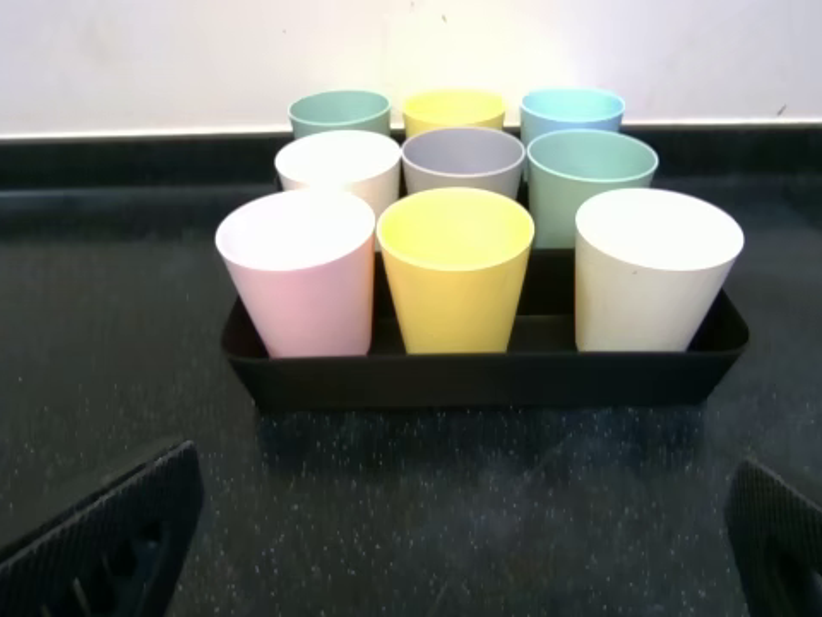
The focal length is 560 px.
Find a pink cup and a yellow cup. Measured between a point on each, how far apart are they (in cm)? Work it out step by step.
Pink cup: pixel (293, 239), depth ≈ 28.9 cm
Yellow cup: pixel (456, 232), depth ≈ 29.6 cm
Difference in the image plane ≈ 8.5 cm
Depth difference = 29.6 − 28.9 = 0.7 cm
Straight-line distance = √(difference in the image plane² + depth difference²) = √(8.5² + 0.7²) = 8.5 cm
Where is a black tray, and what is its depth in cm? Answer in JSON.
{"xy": [543, 374], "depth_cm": 27.5}
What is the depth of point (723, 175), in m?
0.487
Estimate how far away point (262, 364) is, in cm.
26.7
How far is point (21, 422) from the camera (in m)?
0.296
